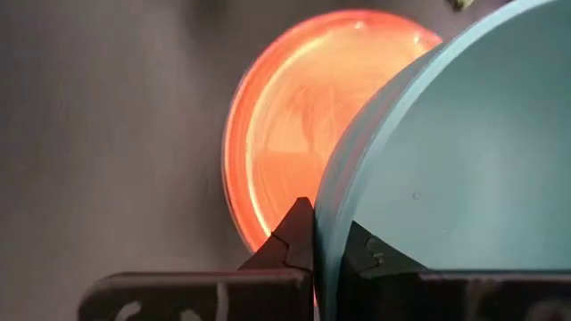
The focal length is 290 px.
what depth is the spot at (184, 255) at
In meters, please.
0.232 m
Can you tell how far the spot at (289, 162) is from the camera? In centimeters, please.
24.2 cm
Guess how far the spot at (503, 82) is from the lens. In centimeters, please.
12.0 cm
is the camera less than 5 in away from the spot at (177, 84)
No
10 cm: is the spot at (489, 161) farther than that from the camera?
Yes
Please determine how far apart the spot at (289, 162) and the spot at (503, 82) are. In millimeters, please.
155 mm
